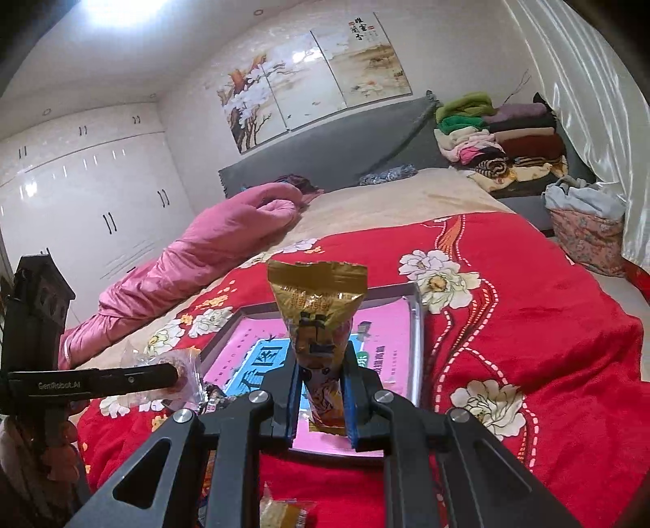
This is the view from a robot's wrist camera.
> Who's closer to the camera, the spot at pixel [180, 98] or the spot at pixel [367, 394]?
spot at pixel [367, 394]
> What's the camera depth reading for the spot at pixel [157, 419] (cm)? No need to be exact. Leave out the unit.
24
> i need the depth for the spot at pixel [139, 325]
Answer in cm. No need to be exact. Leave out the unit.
69
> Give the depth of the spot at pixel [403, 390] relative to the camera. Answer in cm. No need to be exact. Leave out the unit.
21
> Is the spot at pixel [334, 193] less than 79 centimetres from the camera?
no
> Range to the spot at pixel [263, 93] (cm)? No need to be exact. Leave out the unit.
189
